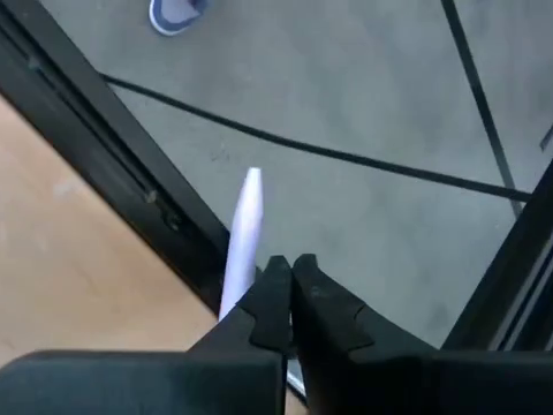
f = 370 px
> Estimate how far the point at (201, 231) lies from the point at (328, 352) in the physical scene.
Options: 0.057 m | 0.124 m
0.057 m
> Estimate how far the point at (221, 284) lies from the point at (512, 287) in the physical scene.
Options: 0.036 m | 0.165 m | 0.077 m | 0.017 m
0.165 m
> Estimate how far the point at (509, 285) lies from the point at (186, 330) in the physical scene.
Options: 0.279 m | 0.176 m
0.176 m
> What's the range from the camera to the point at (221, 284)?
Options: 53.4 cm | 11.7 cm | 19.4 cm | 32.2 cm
11.7 cm
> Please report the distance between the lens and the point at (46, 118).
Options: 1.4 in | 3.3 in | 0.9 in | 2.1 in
3.3 in
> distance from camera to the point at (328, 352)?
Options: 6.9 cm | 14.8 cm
6.9 cm
